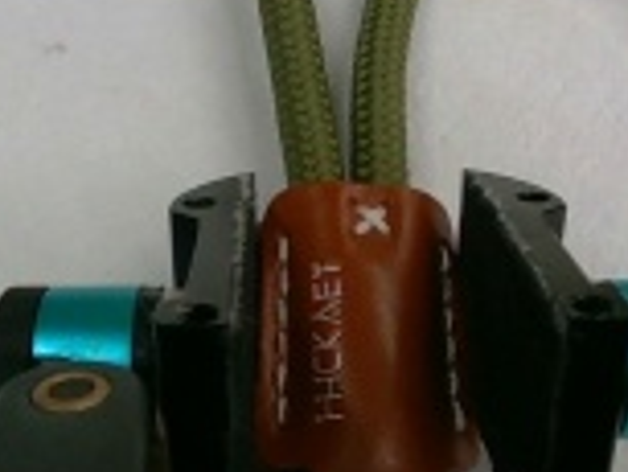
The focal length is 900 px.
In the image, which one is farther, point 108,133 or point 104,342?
point 108,133

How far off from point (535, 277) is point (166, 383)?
33 millimetres

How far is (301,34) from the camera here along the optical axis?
4.76 inches

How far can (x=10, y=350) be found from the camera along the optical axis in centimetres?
8.0

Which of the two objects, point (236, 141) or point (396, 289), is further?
point (236, 141)

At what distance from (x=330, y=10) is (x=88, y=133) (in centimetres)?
3.9

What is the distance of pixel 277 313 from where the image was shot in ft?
0.305

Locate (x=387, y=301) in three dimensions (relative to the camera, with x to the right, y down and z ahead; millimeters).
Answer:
(7, 7, 92)

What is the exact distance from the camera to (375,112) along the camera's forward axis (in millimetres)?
114

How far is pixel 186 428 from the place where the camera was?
2.99 inches

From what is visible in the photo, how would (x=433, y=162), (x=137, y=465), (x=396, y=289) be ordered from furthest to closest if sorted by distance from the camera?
(x=433, y=162) → (x=396, y=289) → (x=137, y=465)

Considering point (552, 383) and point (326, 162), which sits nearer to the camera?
point (552, 383)

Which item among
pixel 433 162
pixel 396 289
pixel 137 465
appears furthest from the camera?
pixel 433 162

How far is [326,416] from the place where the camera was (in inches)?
3.43

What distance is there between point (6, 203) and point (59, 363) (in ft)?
0.161

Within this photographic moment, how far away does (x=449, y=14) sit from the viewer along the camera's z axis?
131 millimetres

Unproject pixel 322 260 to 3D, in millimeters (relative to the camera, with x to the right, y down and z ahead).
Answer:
(1, 3, 93)

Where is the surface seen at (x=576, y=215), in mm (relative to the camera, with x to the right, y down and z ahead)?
(34, -3, 118)

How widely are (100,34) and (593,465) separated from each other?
90 mm

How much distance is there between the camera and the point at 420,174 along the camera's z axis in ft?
0.394

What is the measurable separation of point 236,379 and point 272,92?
5.8 cm

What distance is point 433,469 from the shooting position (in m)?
0.087

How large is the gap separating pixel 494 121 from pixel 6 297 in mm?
70
